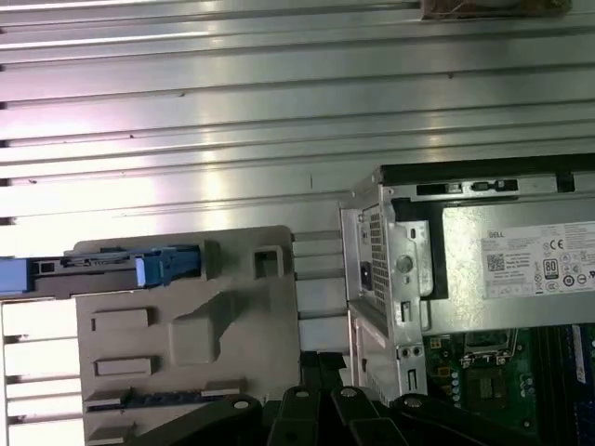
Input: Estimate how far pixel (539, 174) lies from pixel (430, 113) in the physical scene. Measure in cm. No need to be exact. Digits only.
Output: 20
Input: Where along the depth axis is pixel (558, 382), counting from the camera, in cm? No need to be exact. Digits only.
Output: 35
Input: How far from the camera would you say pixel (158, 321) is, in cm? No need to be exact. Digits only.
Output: 36
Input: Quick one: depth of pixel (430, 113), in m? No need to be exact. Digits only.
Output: 0.39
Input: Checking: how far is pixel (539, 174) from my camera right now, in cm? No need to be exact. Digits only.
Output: 21
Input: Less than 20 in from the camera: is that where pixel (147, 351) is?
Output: yes
